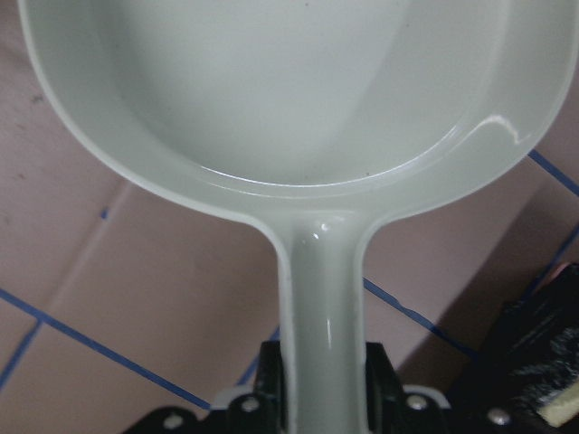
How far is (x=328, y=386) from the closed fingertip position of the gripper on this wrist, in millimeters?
16

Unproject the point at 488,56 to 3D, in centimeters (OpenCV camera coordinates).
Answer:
(9.7, -7.9, 20.7)

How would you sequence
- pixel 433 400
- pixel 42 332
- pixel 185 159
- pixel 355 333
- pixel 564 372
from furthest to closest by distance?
pixel 42 332 > pixel 564 372 > pixel 185 159 > pixel 355 333 > pixel 433 400

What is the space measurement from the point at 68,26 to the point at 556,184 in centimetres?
52.7

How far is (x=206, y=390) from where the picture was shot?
521mm

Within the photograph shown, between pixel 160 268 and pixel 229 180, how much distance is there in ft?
1.04

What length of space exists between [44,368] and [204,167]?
438 mm

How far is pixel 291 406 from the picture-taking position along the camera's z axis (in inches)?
5.39

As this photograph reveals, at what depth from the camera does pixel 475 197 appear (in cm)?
49.7

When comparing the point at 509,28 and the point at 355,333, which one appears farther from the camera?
the point at 509,28

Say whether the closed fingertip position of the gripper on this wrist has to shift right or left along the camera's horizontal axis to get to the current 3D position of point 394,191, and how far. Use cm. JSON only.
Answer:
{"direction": "right", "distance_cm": 3.3}

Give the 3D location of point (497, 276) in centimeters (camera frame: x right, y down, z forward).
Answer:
(25.5, 7.3, 52.1)

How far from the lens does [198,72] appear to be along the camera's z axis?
20.6cm

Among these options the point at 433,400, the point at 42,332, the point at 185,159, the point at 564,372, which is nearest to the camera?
the point at 433,400

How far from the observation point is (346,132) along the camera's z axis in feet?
0.70

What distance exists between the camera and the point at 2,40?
0.42m

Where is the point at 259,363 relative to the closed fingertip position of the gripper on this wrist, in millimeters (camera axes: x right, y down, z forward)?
(-23, -9, -19)

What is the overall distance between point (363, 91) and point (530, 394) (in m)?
0.40

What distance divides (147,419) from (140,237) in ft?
1.29

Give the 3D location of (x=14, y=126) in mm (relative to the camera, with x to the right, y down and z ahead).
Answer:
(-289, -95, 438)

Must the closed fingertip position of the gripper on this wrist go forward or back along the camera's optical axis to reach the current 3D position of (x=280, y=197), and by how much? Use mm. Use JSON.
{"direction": "forward", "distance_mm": 24}

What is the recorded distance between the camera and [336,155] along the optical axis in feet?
0.69

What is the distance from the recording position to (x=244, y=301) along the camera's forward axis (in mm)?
501

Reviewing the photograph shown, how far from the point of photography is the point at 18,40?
16.59 inches

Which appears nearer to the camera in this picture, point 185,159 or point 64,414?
point 185,159

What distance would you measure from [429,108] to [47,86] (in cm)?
17.0
